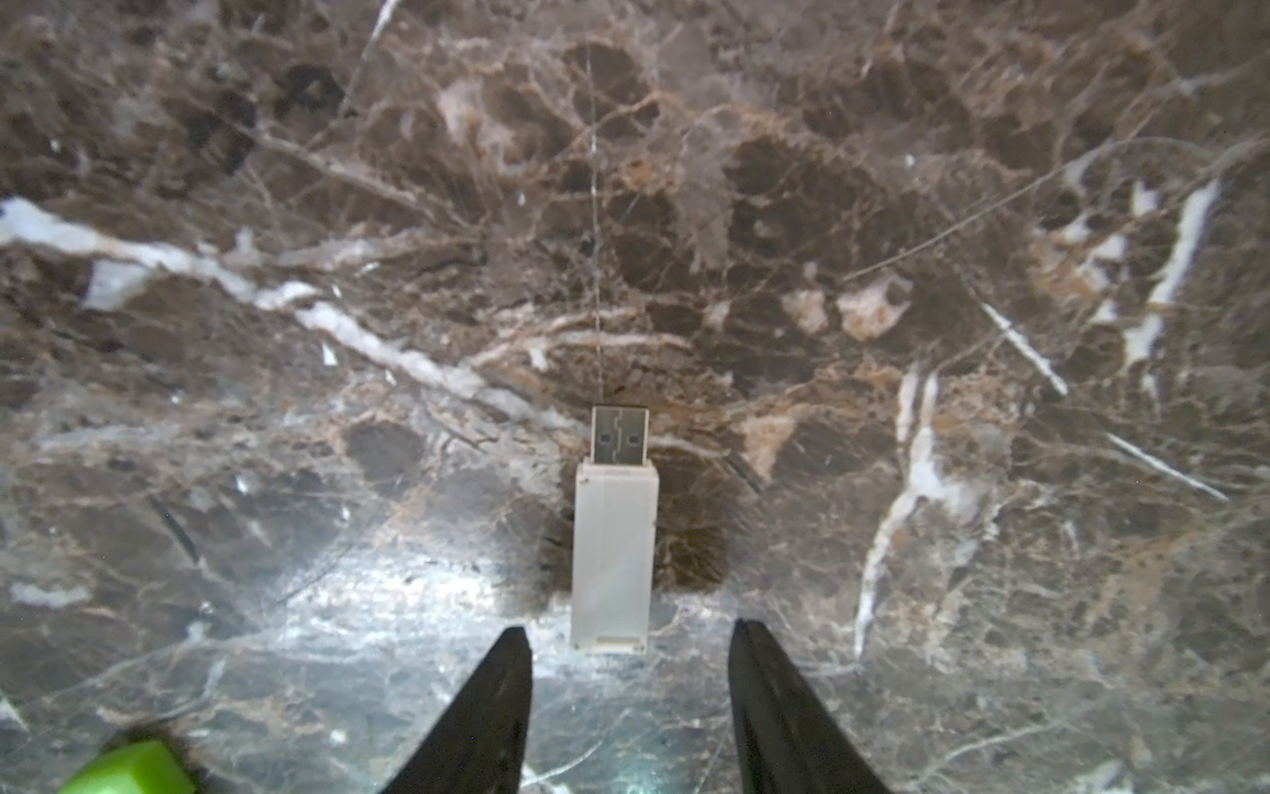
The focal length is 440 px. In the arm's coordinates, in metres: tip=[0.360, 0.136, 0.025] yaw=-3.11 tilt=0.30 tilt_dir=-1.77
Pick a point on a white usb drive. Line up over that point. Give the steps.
White usb drive: pixel (614, 550)
Where the gripper would land: (633, 629)
Error right in the image ≈ -0.004 m
Error up in the image ≈ 0.018 m
Image right, in the arm's axes = (cos(yaw), sin(yaw)) = (cos(-3.11), sin(-3.11)) = (-1.000, -0.032)
Image up, in the arm's axes = (-sin(yaw), cos(yaw)) = (0.032, -1.000)
Move = error right × image right + error up × image up = -0.004 × (-1.000, -0.032) + 0.018 × (0.032, -1.000) = (0.005, -0.018) m
New position = tip + move = (0.360, 0.136) + (0.005, -0.018) = (0.365, 0.118) m
Length of the move = √(0.005² + (-0.018)²) = 0.019 m
Lined up to begin with (within 0.02 m)? 0.019 < 0.02, so yes
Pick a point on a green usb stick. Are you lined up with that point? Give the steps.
Green usb stick: pixel (130, 769)
Where the gripper would land: (633, 629)
Error right in the image ≈ -0.114 m
Error up in the image ≈ -0.030 m
Image right, in the arm's axes = (cos(yaw), sin(yaw)) = (cos(-3.11), sin(-3.11)) = (-1.000, -0.032)
Image up, in the arm's axes = (-sin(yaw), cos(yaw)) = (0.032, -1.000)
Move = error right × image right + error up × image up = -0.114 × (-1.000, -0.032) + (-0.030) × (0.032, -1.000) = (0.113, 0.034) m
New position = tip + move = (0.360, 0.136) + (0.113, 0.034) = (0.473, 0.170) m
Length of the move = √(0.113² + 0.034²) = 0.118 m
Lined up (within 0.02 m)? 0.118 ≥ 0.02, so no
